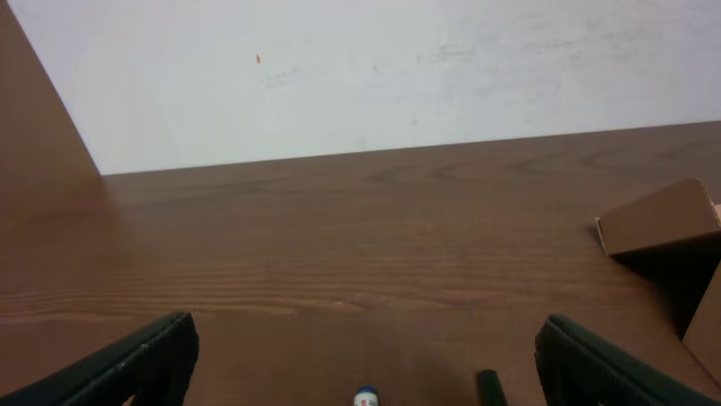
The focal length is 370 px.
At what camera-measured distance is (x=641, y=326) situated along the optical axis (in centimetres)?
27.4

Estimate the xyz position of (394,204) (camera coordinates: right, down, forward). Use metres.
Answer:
(0.040, 0.001, 0.471)

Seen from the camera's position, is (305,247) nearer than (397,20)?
Yes

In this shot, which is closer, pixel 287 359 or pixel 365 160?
pixel 287 359

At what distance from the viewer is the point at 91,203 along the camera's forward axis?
0.595 metres

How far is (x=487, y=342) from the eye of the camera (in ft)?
0.921

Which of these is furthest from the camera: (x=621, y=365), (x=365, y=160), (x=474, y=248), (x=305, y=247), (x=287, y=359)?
(x=365, y=160)

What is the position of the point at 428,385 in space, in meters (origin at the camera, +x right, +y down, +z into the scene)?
(0.046, 0.128, 0.257)

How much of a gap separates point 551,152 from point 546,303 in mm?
306

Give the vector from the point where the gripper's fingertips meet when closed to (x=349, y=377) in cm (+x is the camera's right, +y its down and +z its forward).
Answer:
(-0.9, 9.5, 17.4)

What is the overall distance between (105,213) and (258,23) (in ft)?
1.221

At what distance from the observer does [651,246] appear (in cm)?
27.9

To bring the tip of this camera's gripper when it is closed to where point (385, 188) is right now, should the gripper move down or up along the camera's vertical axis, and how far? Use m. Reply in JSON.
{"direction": "up", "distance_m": 0.054}

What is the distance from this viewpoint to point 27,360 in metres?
0.323

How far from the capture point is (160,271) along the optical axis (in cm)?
41.1

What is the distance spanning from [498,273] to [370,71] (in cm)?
35.9

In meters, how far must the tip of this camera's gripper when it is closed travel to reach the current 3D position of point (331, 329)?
0.229

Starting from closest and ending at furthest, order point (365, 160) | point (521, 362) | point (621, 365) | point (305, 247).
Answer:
point (621, 365) → point (521, 362) → point (305, 247) → point (365, 160)

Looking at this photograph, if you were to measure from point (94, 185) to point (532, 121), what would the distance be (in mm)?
768

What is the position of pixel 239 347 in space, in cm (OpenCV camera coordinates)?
(-10.4, 12.1, 30.6)

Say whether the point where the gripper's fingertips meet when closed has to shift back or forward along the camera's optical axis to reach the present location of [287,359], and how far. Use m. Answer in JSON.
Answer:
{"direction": "forward", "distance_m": 0.195}

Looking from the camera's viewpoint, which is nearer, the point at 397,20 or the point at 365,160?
the point at 397,20

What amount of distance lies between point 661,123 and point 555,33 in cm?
23.4

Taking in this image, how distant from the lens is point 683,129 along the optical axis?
549 millimetres

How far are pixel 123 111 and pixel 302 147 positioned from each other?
31.3 cm

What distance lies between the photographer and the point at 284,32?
0.535 meters

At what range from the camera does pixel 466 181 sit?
1.636ft
